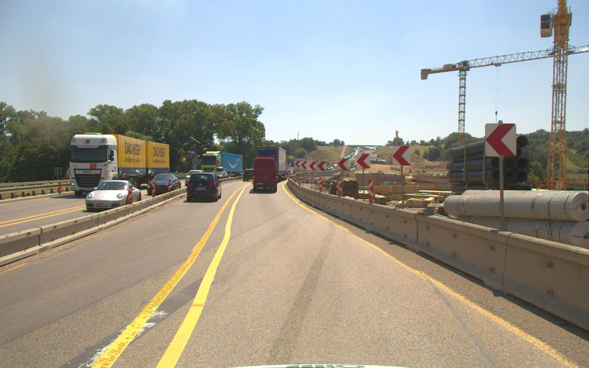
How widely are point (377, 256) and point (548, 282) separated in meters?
4.26

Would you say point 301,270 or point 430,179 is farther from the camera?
point 430,179

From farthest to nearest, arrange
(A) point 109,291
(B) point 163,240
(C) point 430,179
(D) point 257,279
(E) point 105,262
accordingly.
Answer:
(C) point 430,179
(B) point 163,240
(E) point 105,262
(D) point 257,279
(A) point 109,291

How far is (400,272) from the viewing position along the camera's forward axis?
824cm

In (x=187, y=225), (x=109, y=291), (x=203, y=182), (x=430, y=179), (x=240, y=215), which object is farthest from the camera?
(x=430, y=179)

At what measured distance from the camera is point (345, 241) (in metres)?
12.2

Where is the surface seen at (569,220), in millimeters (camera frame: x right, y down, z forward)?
(4541, 624, 8338)

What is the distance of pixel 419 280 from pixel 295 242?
4844 millimetres

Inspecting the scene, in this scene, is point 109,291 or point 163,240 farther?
point 163,240

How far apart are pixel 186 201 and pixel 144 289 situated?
21516 millimetres

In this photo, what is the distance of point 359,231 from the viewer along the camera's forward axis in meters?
14.3

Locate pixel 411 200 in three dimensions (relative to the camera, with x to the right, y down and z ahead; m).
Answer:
(7.40, 1.23, 32.70)

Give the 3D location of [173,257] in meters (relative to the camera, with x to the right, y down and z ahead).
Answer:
(-2.50, 1.45, 9.84)

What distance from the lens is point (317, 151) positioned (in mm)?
32473

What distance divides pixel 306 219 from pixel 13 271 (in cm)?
1133

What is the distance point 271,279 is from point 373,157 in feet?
35.6

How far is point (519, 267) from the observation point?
669 centimetres

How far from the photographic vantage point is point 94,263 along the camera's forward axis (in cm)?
906

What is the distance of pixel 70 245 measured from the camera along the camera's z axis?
37.8 ft

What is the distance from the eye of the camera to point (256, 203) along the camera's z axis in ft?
92.7

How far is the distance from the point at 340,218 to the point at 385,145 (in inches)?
236

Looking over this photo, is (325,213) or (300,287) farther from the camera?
(325,213)

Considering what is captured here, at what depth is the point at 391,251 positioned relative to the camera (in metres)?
10.6
